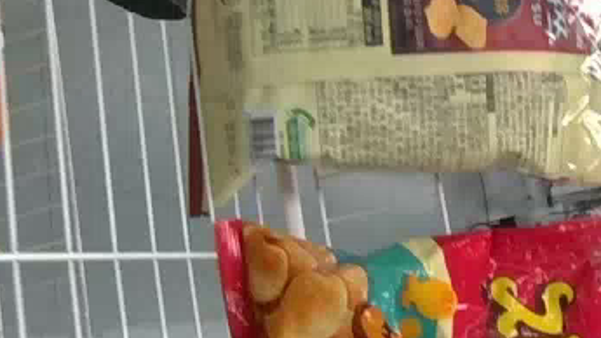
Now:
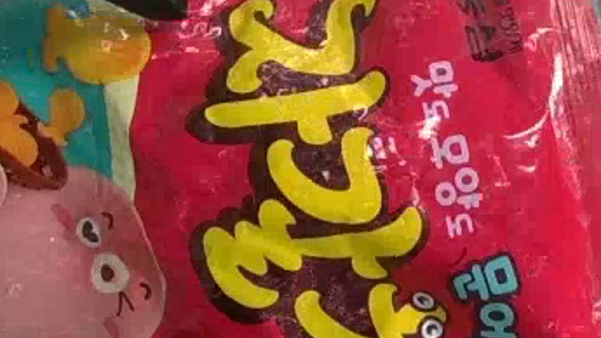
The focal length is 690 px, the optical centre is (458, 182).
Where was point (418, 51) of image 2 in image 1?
[597, 328]
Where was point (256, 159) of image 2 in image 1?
out of view
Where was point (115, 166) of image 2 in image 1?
out of view
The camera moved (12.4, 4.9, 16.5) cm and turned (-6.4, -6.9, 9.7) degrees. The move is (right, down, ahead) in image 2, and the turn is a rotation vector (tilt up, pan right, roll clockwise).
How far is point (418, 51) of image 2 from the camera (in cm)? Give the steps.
In image 1: (597, 328)
Lens distortion: small
Without the rotation = (597, 328) rotated by (6.4, 6.9, -9.7) degrees = (700, 220)
Disparity in x = 700 - 418 = 282 px
Pixels from centre = 700 - 458 = 242 px
Depth = (focal length * move right - pixels from centre * move ahead) / disparity = (690 * 12.4 - 242 * 16.5) / 282 = (8556 - 3993) / 282 = 4563 / 282 = 16.2 cm
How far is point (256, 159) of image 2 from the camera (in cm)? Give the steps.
In image 1: out of view, so can't triangulate
Estimated depth ~ 15.8 cm
